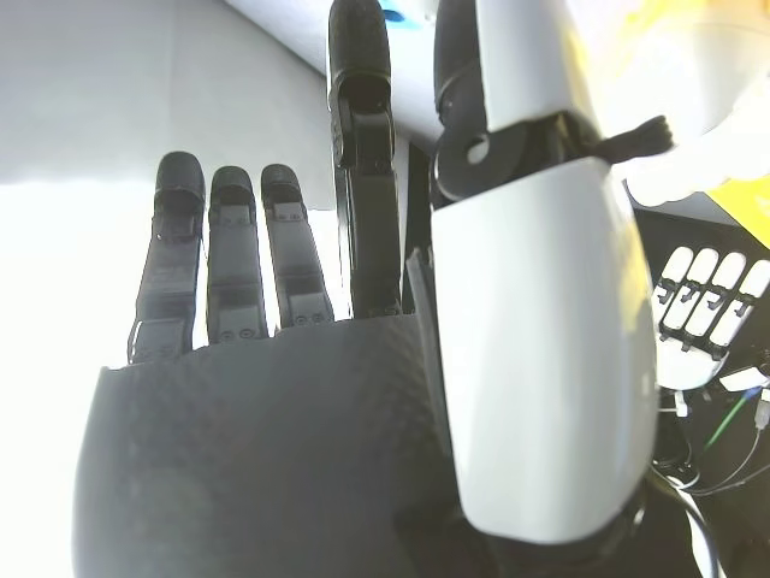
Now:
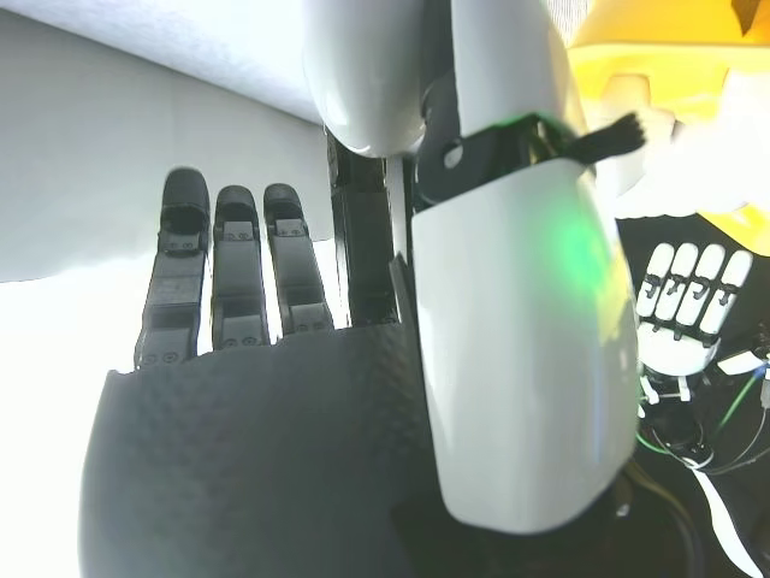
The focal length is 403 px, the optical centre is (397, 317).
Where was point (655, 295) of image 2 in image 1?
[668, 301]
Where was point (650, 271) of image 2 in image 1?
[665, 275]
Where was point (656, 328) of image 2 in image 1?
[663, 337]
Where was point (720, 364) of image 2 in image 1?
[722, 379]
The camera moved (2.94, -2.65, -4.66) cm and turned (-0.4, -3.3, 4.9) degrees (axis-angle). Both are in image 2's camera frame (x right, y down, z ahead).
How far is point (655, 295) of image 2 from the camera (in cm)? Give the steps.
In image 1: (668, 301)
Lens distortion: small
With the camera's turn undone = (668, 301) rotated by (0.4, 3.3, -4.9) degrees = (701, 272)
Parallax in x = 701 − 655 = 46 px
Pixels from centre = 701 − 397 = 304 px
Depth = (focal length × move right − pixels from centre × move ahead) ÷ parallax = (403 × 2.94 − 304 × (-4.66)) ÷ 46 = (1184.82 − (-1416.64)) ÷ 46 = 2601.46 ÷ 46 = 56.6 cm
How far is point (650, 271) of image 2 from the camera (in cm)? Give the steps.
In image 1: (665, 275)
Lens distortion: small
With the camera's turn undone = (665, 275) rotated by (0.4, 3.3, -4.9) degrees = (695, 246)
Parallax in x = 695 − 650 = 45 px
Pixels from centre = 695 − 397 = 298 px
Depth = (focal length × move right − pixels from centre × move ahead) ÷ parallax = (403 × 2.94 − 298 × (-4.66)) ÷ 45 = (1184.82 − (-1388.68)) ÷ 45 = 2573.5 ÷ 45 = 57.2 cm
